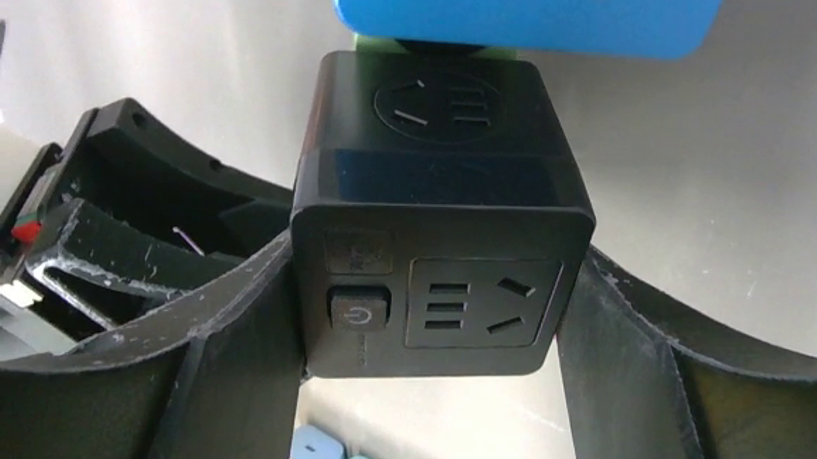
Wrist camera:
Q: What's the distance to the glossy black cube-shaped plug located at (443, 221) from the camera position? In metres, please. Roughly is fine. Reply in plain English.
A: Along the camera's viewing axis, the glossy black cube-shaped plug located at (443, 221) is 0.10 m out.
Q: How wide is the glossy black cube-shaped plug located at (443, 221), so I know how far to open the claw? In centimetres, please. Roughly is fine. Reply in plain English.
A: The breadth of the glossy black cube-shaped plug located at (443, 221) is about 6 cm.
